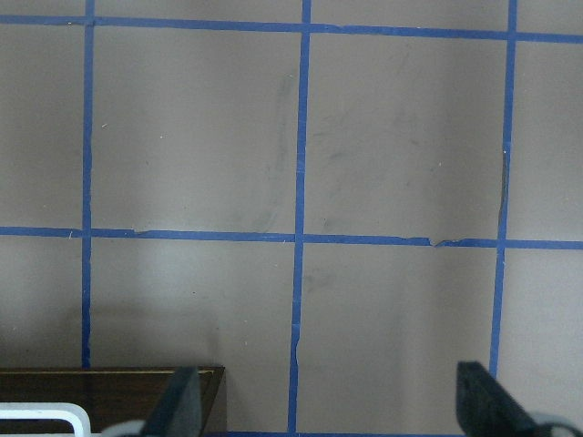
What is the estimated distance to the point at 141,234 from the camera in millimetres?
490

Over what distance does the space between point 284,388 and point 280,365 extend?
0.028 meters

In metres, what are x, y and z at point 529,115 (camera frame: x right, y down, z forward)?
(0.275, -0.122, 0.490)

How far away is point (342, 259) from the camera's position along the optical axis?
19.55 inches

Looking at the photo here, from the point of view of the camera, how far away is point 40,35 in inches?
18.66

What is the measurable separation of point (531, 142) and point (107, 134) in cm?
49.0

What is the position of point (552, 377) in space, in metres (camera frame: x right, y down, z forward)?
(0.315, 0.191, 0.510)

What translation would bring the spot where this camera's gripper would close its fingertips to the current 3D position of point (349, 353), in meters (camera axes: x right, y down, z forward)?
(0.055, 0.101, 0.343)

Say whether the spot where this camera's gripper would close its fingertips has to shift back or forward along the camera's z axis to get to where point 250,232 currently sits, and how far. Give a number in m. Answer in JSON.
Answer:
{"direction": "forward", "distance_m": 0.332}

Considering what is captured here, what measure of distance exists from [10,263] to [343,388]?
0.418 metres

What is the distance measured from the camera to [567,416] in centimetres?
51.3

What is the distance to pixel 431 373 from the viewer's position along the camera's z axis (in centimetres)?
50.7

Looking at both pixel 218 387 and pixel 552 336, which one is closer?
pixel 218 387

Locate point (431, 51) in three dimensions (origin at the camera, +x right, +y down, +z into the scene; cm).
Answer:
(15.9, -19.3, 48.3)

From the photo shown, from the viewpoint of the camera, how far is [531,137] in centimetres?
49.1

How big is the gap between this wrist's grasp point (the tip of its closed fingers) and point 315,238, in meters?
0.336

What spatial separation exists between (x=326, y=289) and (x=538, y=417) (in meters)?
0.303

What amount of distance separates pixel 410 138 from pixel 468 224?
0.122 metres

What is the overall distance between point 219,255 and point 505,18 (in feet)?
1.399

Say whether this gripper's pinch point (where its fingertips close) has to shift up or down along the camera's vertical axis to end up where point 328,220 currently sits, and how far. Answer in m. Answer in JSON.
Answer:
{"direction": "up", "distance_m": 0.057}

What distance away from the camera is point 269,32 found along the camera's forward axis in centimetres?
47.9

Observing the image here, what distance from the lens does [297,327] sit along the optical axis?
0.500 metres

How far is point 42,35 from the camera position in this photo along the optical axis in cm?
47.4

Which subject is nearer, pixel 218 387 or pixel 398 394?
pixel 218 387
